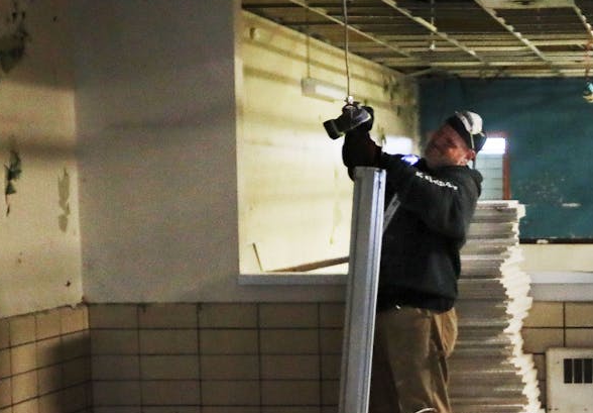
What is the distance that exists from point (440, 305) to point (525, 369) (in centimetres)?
78

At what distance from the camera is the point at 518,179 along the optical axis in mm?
15676

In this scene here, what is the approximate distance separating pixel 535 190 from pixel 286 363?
9845mm

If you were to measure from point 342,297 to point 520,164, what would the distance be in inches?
386

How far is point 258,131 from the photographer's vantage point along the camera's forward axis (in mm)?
9796

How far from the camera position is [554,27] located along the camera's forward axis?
10266mm

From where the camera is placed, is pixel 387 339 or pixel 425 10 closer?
pixel 387 339

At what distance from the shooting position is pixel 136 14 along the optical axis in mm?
6461

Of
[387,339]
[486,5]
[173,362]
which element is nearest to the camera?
[387,339]

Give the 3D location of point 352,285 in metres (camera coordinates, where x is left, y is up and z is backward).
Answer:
(-0.20, -0.29, -4.62)

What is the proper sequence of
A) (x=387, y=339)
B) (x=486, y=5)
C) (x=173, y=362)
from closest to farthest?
1. (x=387, y=339)
2. (x=173, y=362)
3. (x=486, y=5)

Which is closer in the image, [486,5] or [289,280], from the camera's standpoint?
[289,280]

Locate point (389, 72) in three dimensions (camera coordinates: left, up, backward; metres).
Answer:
(-1.04, 1.48, -14.08)

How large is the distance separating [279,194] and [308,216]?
0.92m

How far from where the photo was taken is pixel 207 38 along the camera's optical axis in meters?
6.40

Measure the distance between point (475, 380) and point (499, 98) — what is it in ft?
34.0

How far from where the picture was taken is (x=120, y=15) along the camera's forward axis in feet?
21.2

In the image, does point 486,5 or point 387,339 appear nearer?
point 387,339

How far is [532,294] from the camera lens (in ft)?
20.4

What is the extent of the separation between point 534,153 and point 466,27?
5488mm

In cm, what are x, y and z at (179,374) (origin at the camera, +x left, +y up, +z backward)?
(59, -85, -640)

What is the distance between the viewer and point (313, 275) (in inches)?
249

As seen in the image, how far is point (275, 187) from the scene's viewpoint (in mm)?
10170
